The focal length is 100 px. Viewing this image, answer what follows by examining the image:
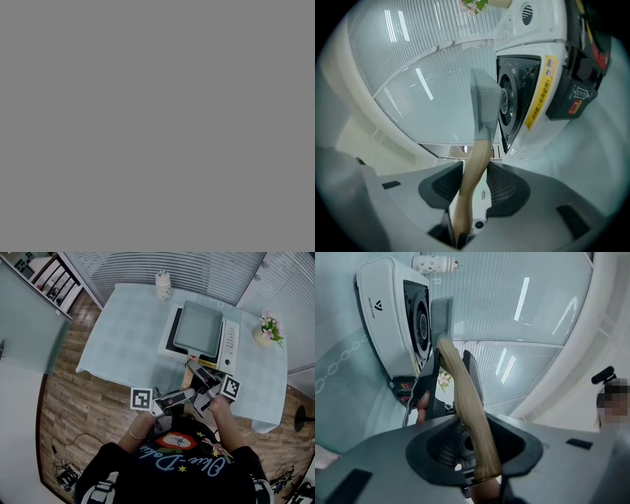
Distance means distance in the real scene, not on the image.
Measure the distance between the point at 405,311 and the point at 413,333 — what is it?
2.01 inches

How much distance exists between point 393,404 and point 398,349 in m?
0.144

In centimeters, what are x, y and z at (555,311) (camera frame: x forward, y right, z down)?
(57.6, 76.4, -59.1)

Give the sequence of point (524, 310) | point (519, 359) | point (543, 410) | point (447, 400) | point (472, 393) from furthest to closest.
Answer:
1. point (543, 410)
2. point (447, 400)
3. point (519, 359)
4. point (524, 310)
5. point (472, 393)

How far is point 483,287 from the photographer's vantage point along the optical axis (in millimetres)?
413

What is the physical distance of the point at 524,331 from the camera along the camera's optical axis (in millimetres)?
688

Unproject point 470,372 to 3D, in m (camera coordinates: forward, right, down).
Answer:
(0.135, -0.003, -0.008)

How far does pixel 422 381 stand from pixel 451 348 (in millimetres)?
60

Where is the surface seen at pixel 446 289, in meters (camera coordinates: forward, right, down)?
(0.392, -0.148, -0.479)

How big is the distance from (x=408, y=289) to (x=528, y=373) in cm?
138.6

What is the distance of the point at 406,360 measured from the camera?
0.487ft

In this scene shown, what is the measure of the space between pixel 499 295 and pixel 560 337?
959 mm

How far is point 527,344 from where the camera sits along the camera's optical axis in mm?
793

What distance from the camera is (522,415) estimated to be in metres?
2.872

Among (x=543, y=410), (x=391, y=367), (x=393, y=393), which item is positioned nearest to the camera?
(x=391, y=367)

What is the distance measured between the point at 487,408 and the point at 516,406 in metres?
0.886

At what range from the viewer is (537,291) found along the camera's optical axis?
1.461ft

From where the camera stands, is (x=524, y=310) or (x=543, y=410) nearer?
(x=524, y=310)

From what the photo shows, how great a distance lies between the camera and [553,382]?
1712 millimetres

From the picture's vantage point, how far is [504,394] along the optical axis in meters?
1.446

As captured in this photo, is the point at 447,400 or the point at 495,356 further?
the point at 447,400

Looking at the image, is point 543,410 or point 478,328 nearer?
point 478,328

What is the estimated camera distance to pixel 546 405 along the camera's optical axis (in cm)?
230.3
